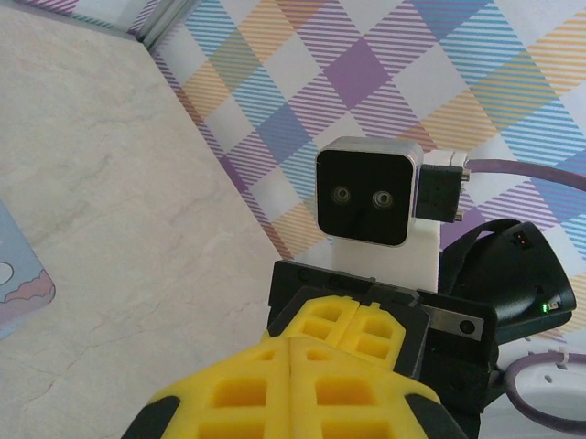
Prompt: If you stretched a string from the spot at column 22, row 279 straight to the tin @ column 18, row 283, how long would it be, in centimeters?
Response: 0.4 centimeters.

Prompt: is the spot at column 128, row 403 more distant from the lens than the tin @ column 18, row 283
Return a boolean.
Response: True

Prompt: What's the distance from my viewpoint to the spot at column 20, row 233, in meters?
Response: 0.280 meters.

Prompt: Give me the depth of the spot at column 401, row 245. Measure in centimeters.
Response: 15.4 centimeters.

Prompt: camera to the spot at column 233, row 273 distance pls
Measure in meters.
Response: 0.571 meters.

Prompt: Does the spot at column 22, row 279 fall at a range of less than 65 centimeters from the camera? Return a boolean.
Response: True

